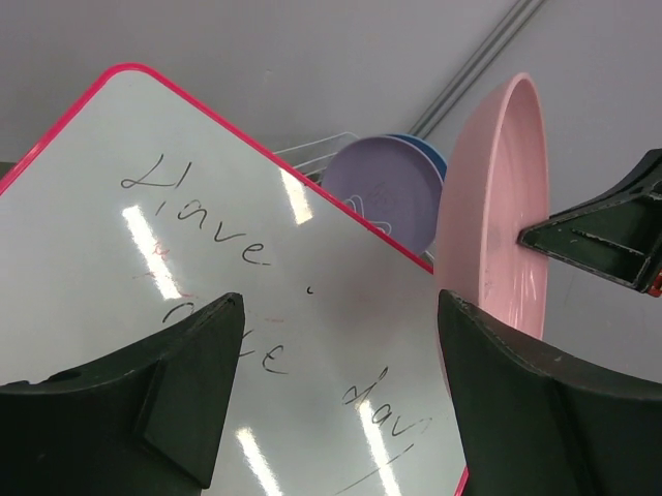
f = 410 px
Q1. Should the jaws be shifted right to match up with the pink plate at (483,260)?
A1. Yes.

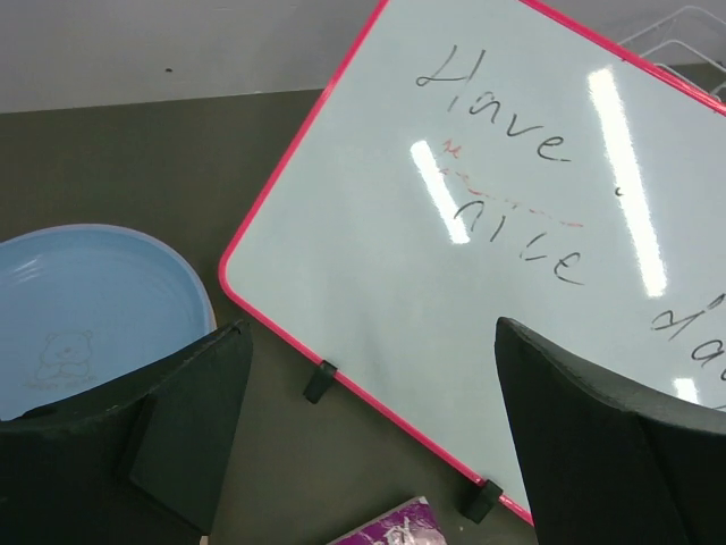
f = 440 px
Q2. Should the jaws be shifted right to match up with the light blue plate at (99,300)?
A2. No.

